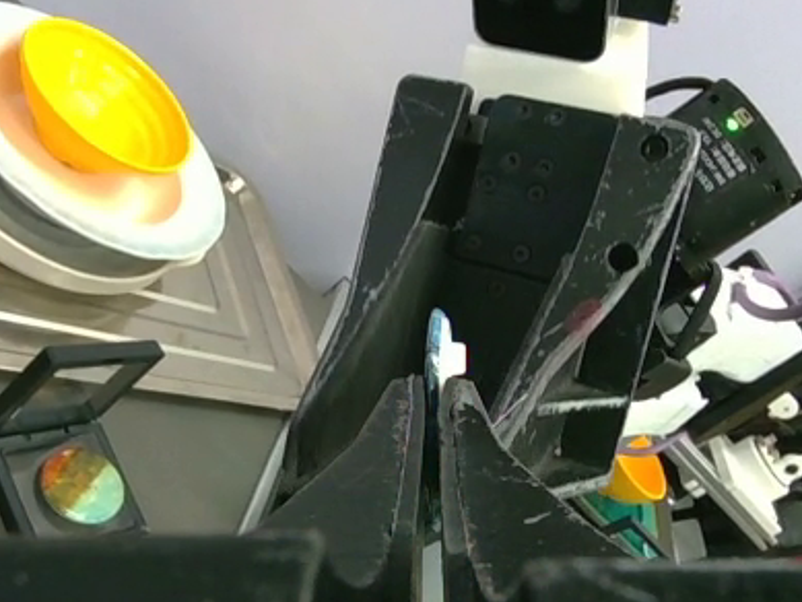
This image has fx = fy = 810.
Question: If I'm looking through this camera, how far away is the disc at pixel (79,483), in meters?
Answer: It's about 0.408 m away.

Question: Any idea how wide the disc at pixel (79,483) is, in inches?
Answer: About 1.8 in, judging by the image.

